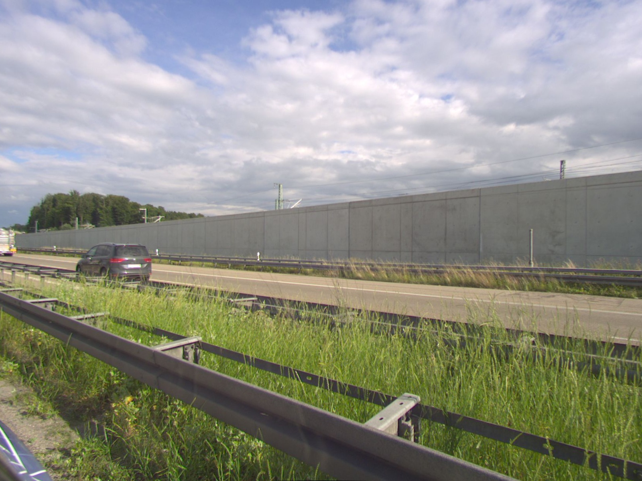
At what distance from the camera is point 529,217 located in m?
22.2

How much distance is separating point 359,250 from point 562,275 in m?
15.6

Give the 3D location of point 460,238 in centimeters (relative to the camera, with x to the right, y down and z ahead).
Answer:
(869, -11, 2486)

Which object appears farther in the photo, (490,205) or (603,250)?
(490,205)

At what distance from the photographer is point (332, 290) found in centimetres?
1493

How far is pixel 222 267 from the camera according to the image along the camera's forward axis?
33113mm

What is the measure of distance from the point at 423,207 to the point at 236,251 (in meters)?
20.7

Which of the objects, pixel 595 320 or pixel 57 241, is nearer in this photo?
pixel 595 320

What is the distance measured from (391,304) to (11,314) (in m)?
8.48

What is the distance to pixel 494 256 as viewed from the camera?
2345cm

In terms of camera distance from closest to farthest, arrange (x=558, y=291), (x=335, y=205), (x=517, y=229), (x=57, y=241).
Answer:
1. (x=558, y=291)
2. (x=517, y=229)
3. (x=335, y=205)
4. (x=57, y=241)

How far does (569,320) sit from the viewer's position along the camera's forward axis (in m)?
8.68

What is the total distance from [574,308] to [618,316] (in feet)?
4.37

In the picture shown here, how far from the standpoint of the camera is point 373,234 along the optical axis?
29132 mm

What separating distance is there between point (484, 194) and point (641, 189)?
733 centimetres

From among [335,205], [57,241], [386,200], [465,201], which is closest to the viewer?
[465,201]

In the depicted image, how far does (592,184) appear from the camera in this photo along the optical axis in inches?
798

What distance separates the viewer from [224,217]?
41657 millimetres

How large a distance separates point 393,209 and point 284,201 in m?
40.4

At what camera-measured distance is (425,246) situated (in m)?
26.4

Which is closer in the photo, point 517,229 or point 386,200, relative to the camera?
point 517,229

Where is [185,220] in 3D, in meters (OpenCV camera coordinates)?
(-15.62, -2.23, 46.26)

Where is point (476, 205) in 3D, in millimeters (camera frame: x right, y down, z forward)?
(9451, -2090, 24249)
